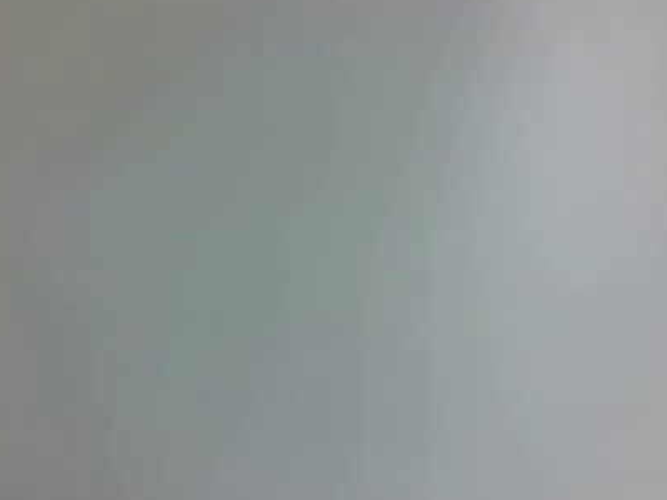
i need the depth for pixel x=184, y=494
13.6in

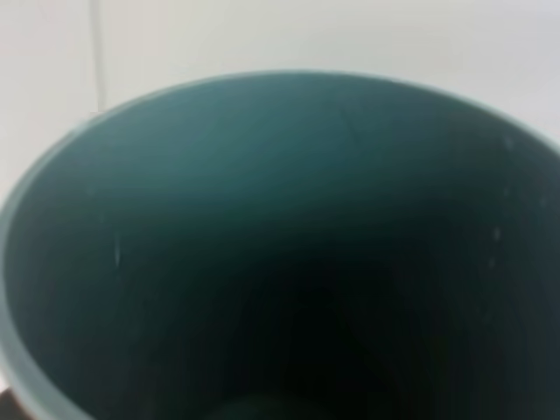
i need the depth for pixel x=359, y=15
12.7in

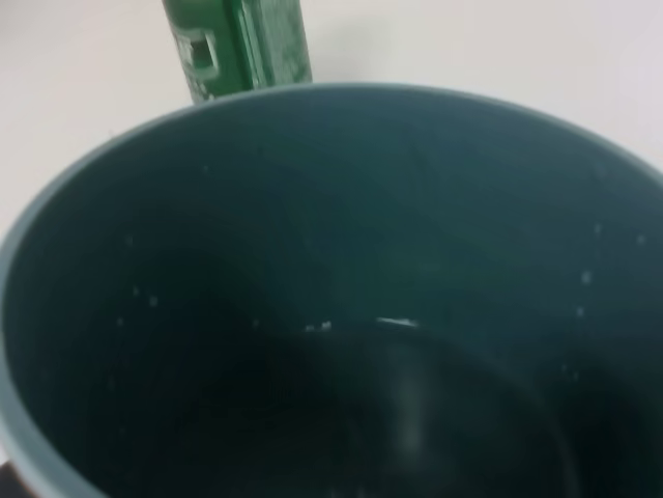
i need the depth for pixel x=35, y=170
12.2in

